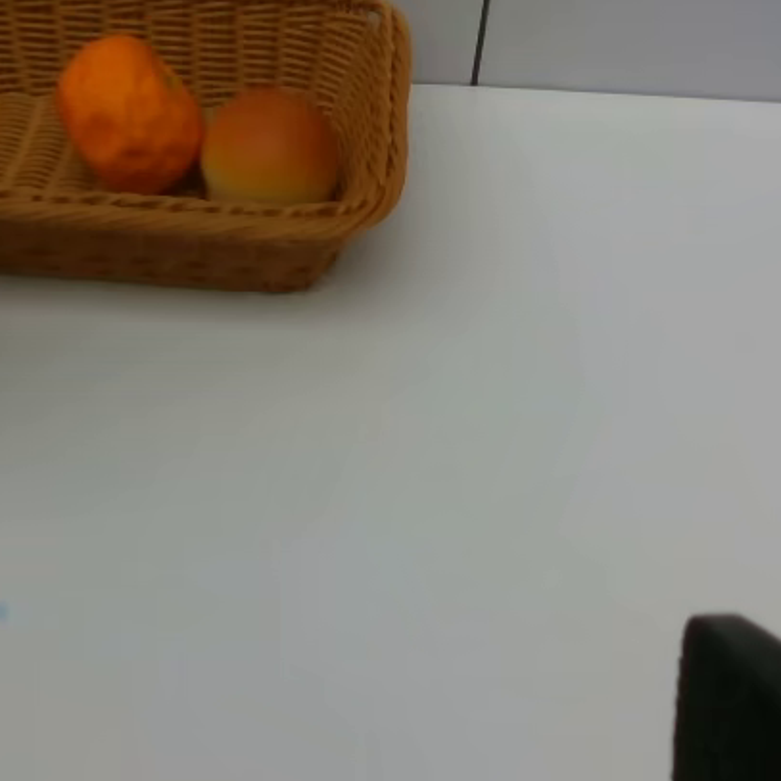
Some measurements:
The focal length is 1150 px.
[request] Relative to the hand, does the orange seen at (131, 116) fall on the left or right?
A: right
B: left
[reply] B
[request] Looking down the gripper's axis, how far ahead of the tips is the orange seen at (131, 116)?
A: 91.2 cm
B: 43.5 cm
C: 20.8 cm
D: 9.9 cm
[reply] B
